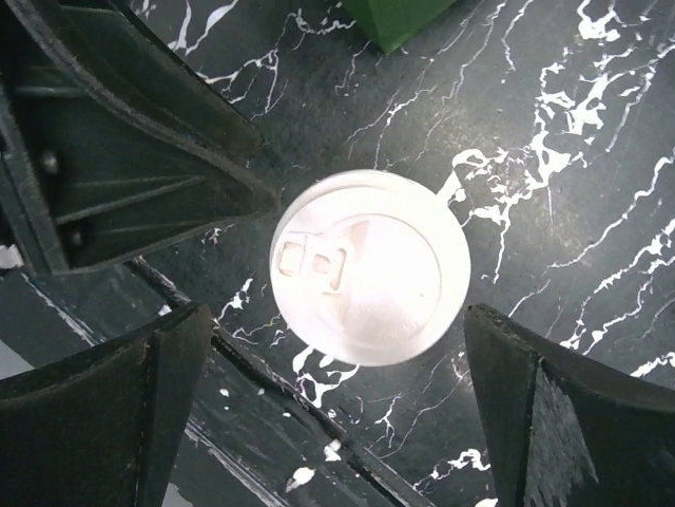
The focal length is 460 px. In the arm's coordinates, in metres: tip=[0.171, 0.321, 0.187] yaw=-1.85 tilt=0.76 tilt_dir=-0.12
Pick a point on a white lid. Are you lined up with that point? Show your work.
White lid: at (368, 247)
Where the gripper would land, going straight down: (358, 279)
Offset right in the image ≈ 0.004 m
Offset up in the image ≈ 0.015 m
Image right, in the arm's axes = (cos(yaw), sin(yaw)) = (cos(-1.85), sin(-1.85)) = (-0.276, -0.961)
Image up, in the arm's axes = (-sin(yaw), cos(yaw)) = (0.961, -0.276)
Move = offset right × image right + offset up × image up = 0.004 × (-0.276, -0.961) + 0.015 × (0.961, -0.276) = (0.013, -0.008) m
New position = tip + move = (0.171, 0.321) + (0.013, -0.008) = (0.184, 0.313) m
Length of the move = √(0.013² + (-0.008)²) = 0.015 m
Lined up (within 0.02 m)? 0.015 < 0.02, so yes
